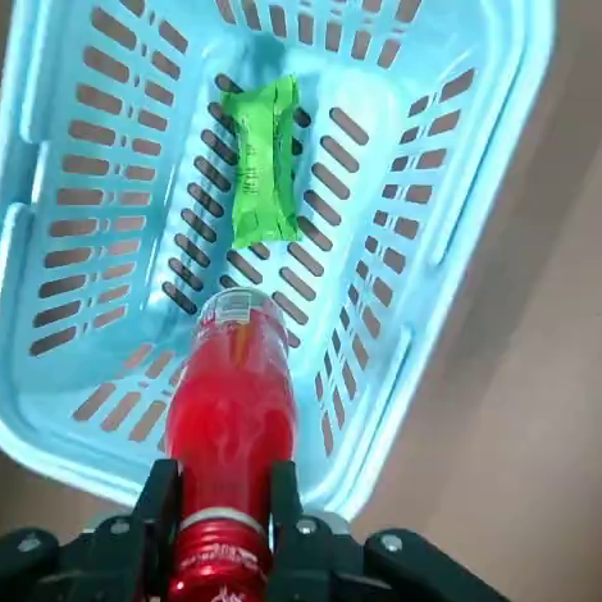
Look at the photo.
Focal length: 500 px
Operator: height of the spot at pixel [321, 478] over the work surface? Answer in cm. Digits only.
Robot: 16.3
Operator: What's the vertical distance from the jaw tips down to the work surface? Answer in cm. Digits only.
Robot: 27.8
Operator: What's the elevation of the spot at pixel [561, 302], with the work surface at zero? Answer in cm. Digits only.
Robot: 0.0
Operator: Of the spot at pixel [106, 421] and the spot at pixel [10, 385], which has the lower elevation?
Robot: spot at pixel [106, 421]
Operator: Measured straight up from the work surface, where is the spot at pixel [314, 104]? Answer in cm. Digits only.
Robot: 0.0
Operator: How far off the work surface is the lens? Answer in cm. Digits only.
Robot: 41.4
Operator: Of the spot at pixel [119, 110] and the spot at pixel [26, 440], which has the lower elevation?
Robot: spot at pixel [119, 110]
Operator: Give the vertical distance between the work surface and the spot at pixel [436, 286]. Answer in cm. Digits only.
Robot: 17.4
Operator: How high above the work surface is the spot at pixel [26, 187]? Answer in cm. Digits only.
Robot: 17.1
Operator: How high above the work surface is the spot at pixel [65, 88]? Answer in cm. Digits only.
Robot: 15.5
